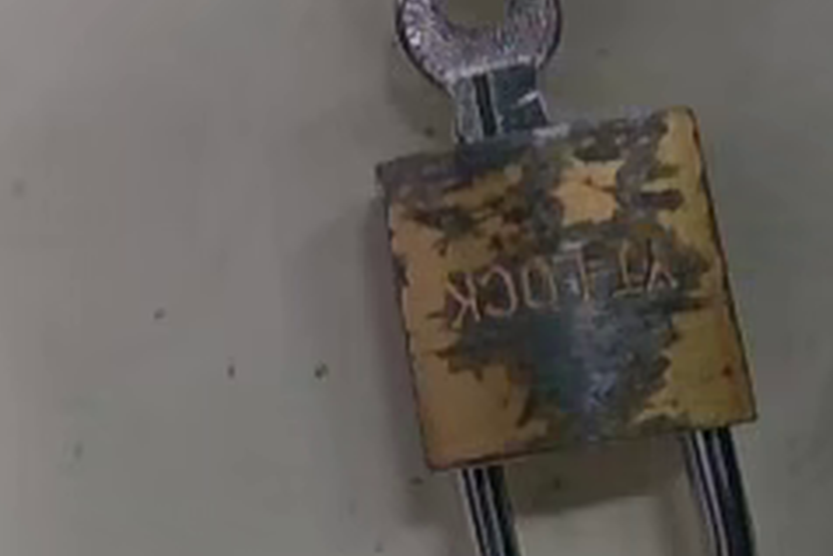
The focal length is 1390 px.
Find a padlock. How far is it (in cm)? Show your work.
Position in the image: (565, 284)
Endpoints: (406, 348), (730, 292)
Span in the image = sqrt((730 - 406)**2 + (348 - 292)**2) = 329 px
Actual span ~ 2.3 cm
Depth = focal length * actual span / span in the image = 1390 * 2.3 / 329 = 9.7 cm
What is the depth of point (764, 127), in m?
0.105
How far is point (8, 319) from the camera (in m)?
0.108
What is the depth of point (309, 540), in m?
0.103
